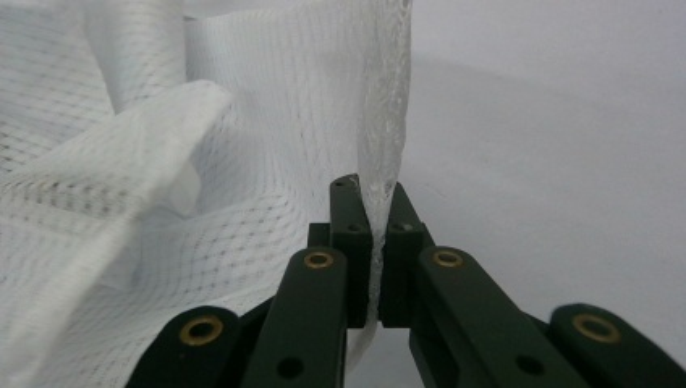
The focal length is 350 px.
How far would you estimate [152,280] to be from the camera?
0.157 metres

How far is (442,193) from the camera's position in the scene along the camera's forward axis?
154mm

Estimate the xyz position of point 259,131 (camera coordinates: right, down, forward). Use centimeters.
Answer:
(-4.1, -3.1, 17.4)

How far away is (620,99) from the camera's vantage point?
149 mm

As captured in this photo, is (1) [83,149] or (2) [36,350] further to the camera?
(1) [83,149]

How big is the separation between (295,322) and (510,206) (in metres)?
0.117

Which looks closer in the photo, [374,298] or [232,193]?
[374,298]

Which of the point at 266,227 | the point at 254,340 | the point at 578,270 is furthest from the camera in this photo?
the point at 266,227

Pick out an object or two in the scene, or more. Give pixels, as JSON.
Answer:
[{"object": "mesh cloth", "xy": [266, 113]}]

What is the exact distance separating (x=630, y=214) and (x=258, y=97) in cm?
16.5

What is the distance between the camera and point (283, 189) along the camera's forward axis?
0.164 m

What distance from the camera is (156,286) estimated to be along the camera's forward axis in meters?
0.155

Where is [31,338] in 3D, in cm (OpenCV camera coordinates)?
(-12.4, 5.8, 13.9)

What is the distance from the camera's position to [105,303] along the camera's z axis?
0.153 meters

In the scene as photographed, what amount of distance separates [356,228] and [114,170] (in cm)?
14.4

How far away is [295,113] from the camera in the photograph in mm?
159

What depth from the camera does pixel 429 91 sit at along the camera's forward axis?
0.586 feet

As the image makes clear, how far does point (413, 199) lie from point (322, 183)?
0.042 m
